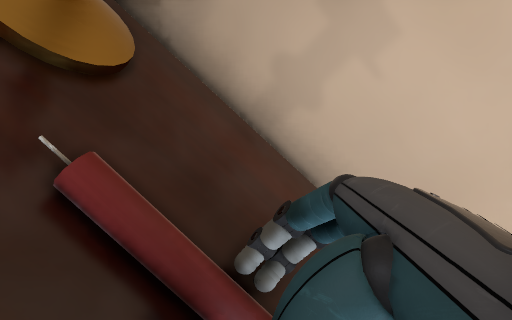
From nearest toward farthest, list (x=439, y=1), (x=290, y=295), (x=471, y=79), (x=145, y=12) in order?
(x=290, y=295) < (x=439, y=1) < (x=471, y=79) < (x=145, y=12)

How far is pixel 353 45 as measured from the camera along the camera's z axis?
0.247m

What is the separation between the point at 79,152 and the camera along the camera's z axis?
146mm

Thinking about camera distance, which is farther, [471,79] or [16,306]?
[471,79]

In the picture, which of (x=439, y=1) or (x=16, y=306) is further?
(x=439, y=1)

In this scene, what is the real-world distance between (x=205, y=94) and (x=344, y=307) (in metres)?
0.221

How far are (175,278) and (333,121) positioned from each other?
0.666 ft

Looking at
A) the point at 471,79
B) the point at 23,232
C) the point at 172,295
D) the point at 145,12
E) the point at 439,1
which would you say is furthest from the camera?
the point at 145,12

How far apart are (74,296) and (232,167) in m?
0.131

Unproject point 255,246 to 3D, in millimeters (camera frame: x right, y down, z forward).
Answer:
(0, 43, 155)

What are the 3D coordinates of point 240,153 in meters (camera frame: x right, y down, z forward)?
(-0.012, -0.005, 0.244)

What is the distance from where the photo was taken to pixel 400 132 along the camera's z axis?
0.274 meters

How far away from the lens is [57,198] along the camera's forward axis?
12.6 centimetres

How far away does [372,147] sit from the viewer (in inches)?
11.25

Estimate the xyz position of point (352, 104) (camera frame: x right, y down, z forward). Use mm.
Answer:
(83, -48, 270)

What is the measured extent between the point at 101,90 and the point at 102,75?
14mm

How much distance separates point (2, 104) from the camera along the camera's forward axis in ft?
0.441

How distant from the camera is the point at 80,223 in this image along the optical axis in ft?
0.415

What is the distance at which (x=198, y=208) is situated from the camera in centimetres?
17.7

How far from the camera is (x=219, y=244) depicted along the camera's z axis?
0.563ft

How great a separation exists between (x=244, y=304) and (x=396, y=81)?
0.692 ft

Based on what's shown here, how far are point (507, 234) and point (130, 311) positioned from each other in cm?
12.2

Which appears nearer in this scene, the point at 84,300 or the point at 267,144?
the point at 84,300
